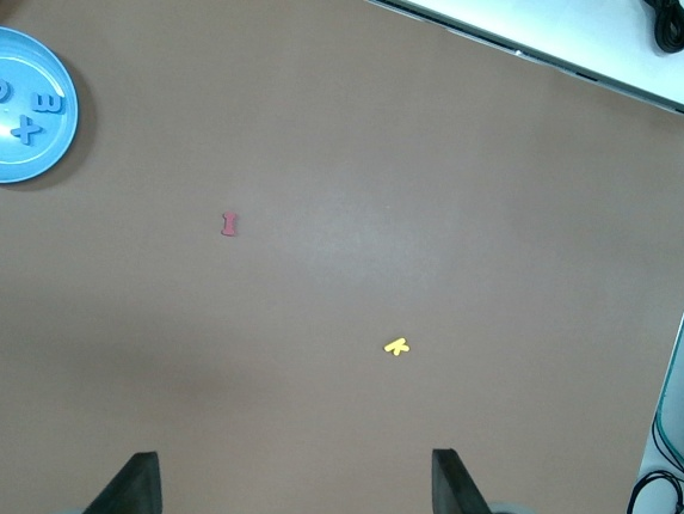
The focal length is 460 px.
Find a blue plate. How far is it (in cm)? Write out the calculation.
Position in the image: (10, 101)
Edge pixels: (10, 30), (10, 182)
Size in the image = 182 − 30 = 152 px
Real size ≈ 19.4 cm
Depth = focal length × real size ÷ size in the image = 460 × 19.4 ÷ 152 = 58.7 cm
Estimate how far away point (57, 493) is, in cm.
65.3
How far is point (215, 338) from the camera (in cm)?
66.8
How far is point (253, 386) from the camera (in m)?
0.679
